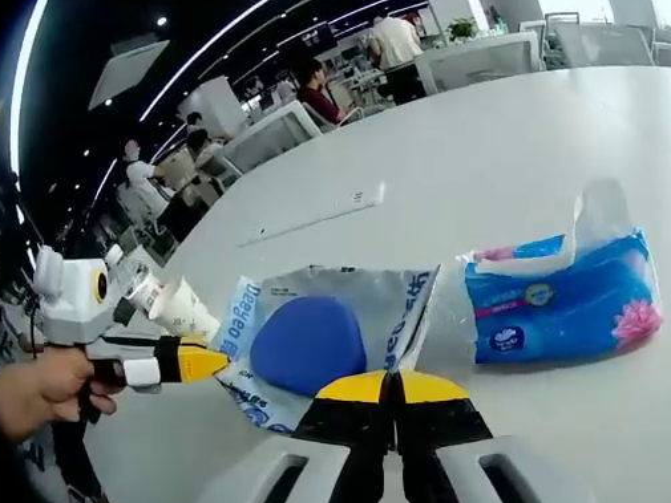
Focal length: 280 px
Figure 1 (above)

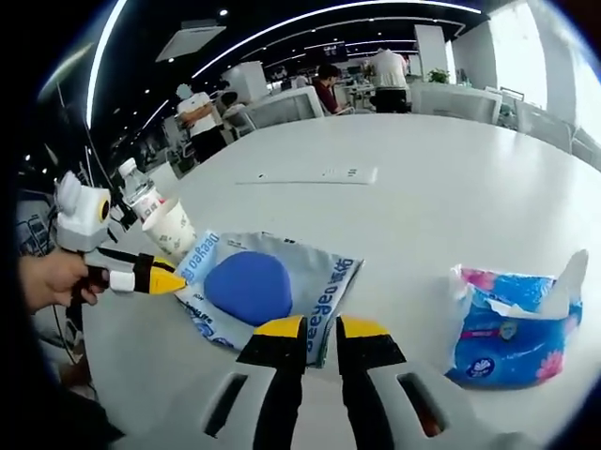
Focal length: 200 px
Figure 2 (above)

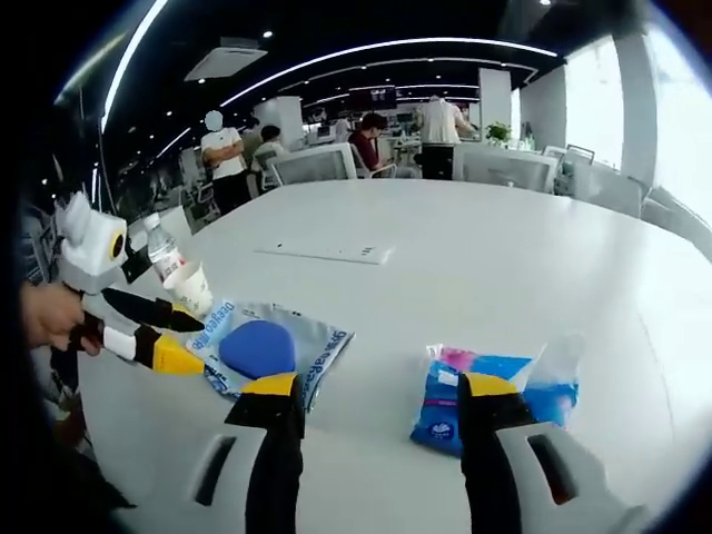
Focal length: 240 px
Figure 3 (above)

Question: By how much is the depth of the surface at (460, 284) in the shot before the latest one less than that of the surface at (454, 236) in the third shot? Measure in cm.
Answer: 30.6cm

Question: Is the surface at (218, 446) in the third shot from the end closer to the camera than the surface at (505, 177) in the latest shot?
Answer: Yes

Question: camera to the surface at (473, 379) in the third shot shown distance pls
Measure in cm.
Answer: 8.3cm

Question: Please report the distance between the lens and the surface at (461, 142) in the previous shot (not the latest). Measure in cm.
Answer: 39.7cm

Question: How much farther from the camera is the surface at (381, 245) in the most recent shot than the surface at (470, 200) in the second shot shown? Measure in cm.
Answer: 21.9cm

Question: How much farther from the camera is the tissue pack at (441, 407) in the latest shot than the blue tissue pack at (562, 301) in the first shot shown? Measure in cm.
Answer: 2.8cm

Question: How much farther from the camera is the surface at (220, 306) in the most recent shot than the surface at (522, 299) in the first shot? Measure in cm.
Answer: 15.9cm

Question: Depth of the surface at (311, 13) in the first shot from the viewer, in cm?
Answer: 380.0cm

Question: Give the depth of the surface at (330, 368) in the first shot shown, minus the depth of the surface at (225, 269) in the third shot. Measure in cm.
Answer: -26.2cm

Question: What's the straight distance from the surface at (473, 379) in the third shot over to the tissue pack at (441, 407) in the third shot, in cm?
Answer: 9.6cm

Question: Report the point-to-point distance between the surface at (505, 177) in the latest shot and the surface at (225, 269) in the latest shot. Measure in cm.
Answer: 97.9cm

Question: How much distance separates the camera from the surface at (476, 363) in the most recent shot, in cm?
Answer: 19.0cm

